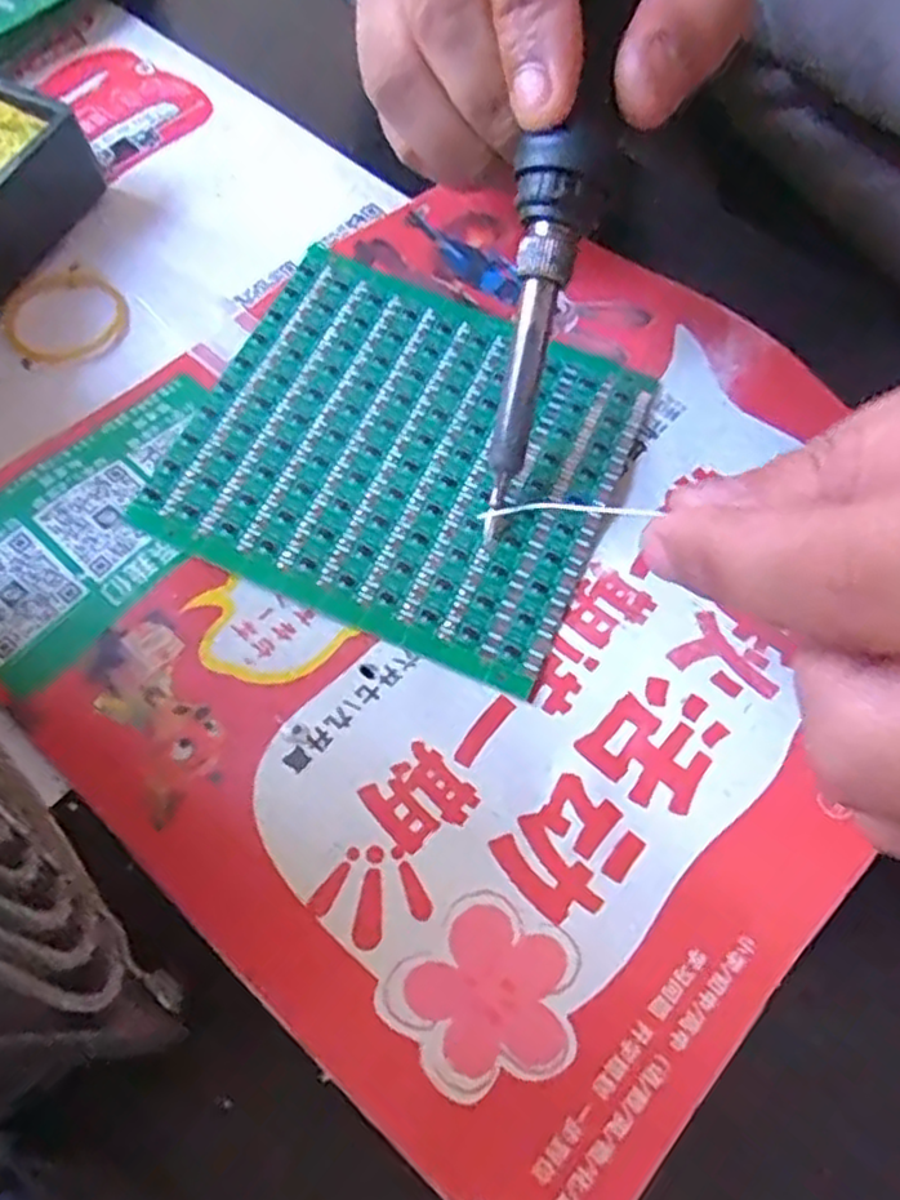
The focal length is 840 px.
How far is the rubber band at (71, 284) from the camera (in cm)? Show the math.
Edge pixels: (0, 316), (129, 316)
Real size: about 3.5 cm
Apparent size = 129 - 0 = 129 px
Distance from the camera = focal length * real size / apparent size = 840 * 3.5 / 129 = 22.8 cm
